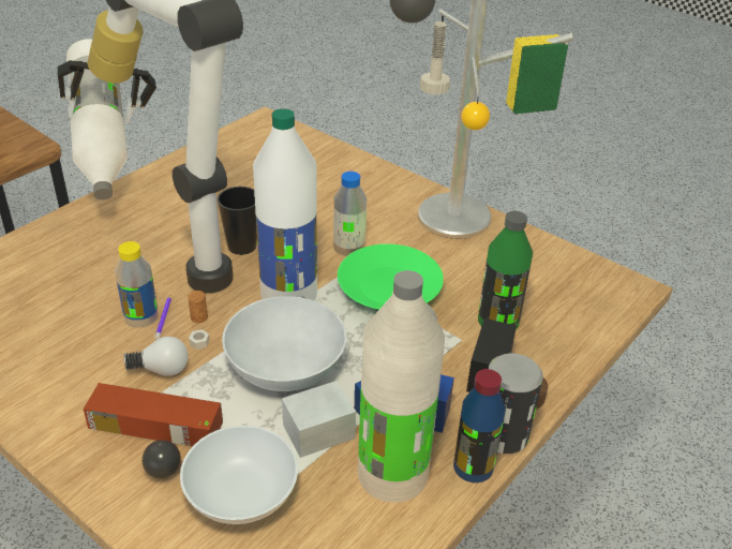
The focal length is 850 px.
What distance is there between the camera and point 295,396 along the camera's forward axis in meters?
1.087

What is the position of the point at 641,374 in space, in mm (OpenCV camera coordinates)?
(689, 251, 2148)

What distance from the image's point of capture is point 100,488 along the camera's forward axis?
103.0 cm

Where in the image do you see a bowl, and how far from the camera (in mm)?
(284, 342), 1230 mm

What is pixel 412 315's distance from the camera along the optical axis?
0.875 metres

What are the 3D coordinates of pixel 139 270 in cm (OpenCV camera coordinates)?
(-32.1, -0.5, 120.2)

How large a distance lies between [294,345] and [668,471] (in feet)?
3.575

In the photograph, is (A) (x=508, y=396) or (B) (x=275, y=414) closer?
(A) (x=508, y=396)

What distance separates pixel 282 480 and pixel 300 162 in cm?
41.9

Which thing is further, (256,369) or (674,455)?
(674,455)

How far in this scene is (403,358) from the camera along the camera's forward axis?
883 mm

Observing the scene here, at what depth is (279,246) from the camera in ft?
3.983

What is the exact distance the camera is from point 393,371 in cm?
89.2

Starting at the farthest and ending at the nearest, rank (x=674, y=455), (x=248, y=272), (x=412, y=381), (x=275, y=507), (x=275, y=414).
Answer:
(x=674, y=455) > (x=248, y=272) > (x=275, y=414) > (x=275, y=507) > (x=412, y=381)

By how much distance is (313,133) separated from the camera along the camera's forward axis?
5.649 feet

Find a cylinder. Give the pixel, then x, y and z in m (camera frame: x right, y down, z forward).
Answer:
(197,307), at (-0.248, 0.048, 1.247)

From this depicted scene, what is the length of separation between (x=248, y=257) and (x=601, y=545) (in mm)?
964

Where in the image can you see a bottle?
[135, 286]

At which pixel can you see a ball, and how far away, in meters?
[475, 116], 1.182 meters

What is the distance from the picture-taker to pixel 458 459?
3.446 ft

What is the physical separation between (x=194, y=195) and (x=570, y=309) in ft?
1.950
